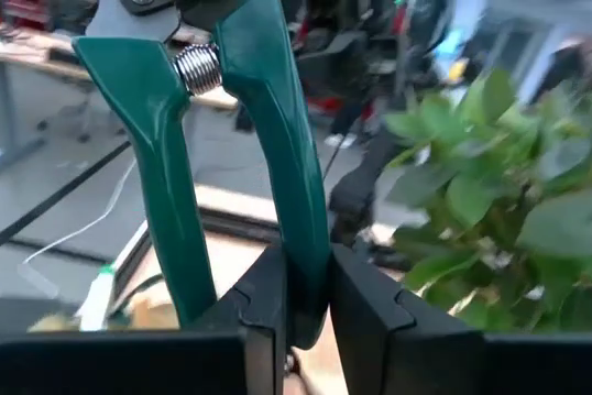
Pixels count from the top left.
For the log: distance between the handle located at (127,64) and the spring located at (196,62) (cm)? ~1.6 centimeters
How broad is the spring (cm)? ~1.0 centimeters
